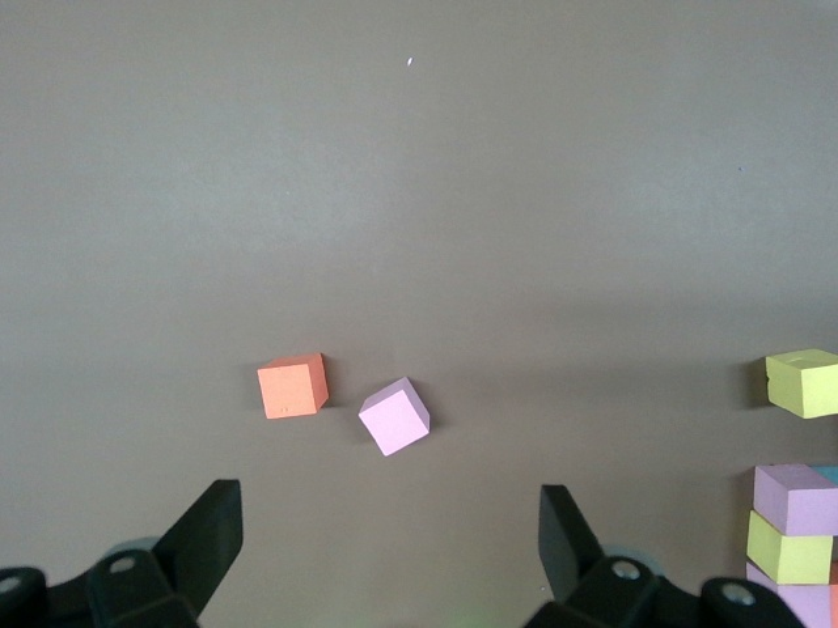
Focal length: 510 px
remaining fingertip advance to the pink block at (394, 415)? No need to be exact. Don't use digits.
Forty-one centimetres.
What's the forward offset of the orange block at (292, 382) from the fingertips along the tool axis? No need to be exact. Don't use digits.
Forty-one centimetres.
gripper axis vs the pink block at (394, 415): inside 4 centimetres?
Nope.
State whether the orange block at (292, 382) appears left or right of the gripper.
Left.
